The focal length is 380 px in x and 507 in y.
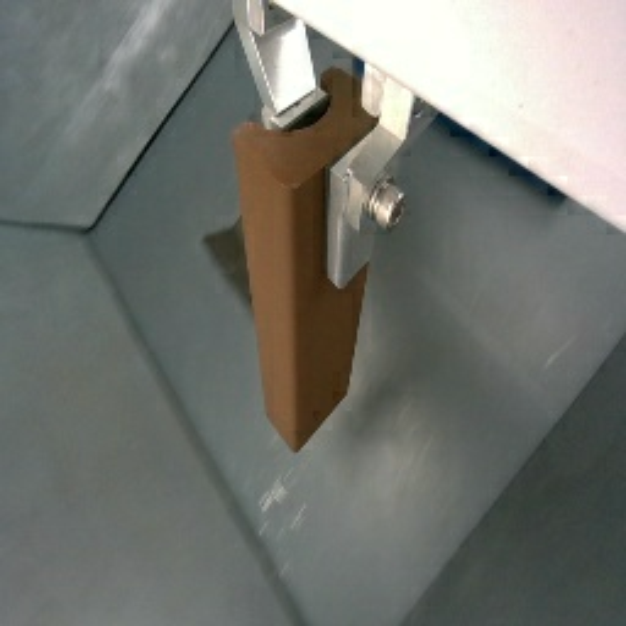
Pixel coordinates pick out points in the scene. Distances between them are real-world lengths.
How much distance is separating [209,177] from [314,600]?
362 mm

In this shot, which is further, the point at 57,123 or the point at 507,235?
the point at 57,123

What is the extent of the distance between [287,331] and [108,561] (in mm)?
268

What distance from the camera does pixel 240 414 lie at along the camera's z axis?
15.47 inches

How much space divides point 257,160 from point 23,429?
1.193 ft

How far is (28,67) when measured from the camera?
1.490 ft

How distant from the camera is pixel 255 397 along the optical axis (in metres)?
0.391

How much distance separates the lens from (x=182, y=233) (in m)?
0.460

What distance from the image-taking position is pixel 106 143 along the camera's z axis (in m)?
0.488

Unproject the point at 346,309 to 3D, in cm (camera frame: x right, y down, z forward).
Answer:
(2.0, -0.1, 18.6)

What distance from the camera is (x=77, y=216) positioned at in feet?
1.636

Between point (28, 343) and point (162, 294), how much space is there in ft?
0.468

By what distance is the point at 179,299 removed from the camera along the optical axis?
0.444m

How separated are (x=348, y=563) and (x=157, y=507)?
178 millimetres

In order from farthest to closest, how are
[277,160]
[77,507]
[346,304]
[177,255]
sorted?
[177,255], [77,507], [346,304], [277,160]

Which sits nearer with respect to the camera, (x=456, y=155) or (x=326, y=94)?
(x=326, y=94)

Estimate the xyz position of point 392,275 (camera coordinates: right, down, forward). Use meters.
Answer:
(0.083, -0.027, 0.367)

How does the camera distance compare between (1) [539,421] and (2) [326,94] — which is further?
(1) [539,421]

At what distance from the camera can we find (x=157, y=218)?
18.80 inches

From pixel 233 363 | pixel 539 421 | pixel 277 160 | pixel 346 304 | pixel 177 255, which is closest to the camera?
pixel 277 160

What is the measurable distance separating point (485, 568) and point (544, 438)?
91 mm

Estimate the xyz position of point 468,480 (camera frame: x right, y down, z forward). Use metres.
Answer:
(0.135, 0.105, 0.315)

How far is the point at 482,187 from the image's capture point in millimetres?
353
